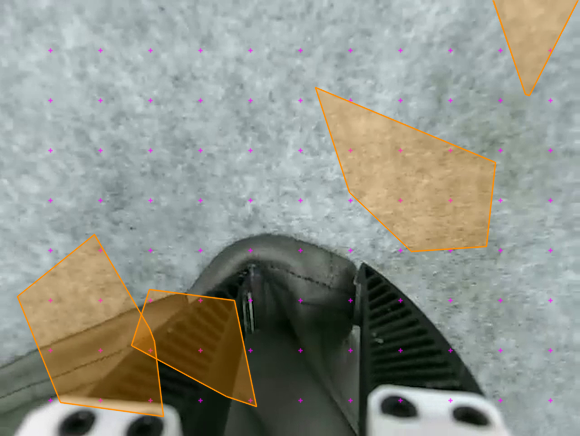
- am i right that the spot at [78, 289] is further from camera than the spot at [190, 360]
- yes
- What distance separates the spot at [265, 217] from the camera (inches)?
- approximately 4.9 inches
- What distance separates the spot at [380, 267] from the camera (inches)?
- approximately 5.3 inches
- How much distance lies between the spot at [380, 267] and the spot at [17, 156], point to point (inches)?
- approximately 4.4 inches
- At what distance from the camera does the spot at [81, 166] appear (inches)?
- approximately 4.6 inches
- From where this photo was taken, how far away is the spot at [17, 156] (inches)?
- approximately 4.6 inches
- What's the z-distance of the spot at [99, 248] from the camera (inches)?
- approximately 5.1 inches
